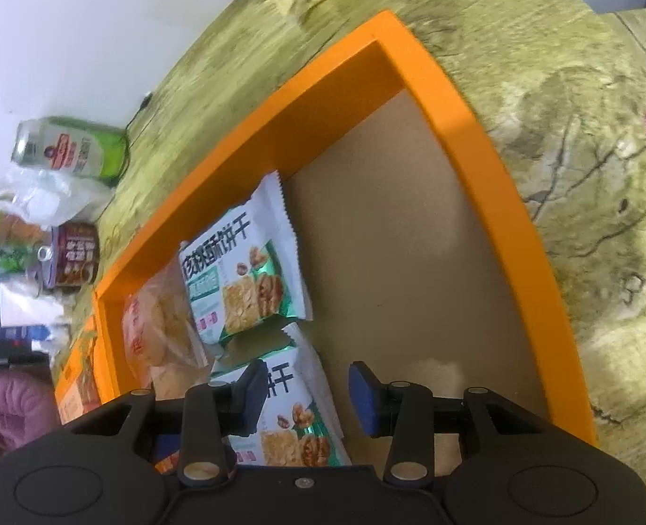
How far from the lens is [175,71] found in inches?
14.09

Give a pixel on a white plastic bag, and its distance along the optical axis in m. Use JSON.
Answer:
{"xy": [37, 198], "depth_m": 0.347}

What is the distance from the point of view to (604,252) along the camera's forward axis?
125mm

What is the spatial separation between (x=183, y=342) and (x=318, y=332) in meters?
0.12

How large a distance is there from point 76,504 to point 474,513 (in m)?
0.07

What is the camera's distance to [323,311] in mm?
213

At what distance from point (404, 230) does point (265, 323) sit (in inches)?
4.15

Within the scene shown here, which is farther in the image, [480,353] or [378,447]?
[378,447]

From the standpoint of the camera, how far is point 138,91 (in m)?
0.37

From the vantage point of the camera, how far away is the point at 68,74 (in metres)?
0.29

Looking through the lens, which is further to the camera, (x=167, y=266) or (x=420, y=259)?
(x=167, y=266)

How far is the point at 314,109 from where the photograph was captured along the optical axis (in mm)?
183

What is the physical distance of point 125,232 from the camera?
15.70 inches

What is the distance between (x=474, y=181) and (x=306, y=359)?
130mm

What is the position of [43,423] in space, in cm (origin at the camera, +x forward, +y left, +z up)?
(64.6, 75.2, -42.6)

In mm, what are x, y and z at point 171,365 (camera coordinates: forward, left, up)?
(266, 126, -85)

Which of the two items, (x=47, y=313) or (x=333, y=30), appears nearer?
(x=333, y=30)

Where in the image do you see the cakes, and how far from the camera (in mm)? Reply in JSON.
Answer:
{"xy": [155, 330], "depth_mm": 259}

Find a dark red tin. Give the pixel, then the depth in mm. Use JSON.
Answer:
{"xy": [72, 254], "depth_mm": 418}

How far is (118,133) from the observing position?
41.1 cm

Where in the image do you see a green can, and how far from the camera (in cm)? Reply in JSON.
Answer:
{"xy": [69, 151], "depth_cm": 34.3}
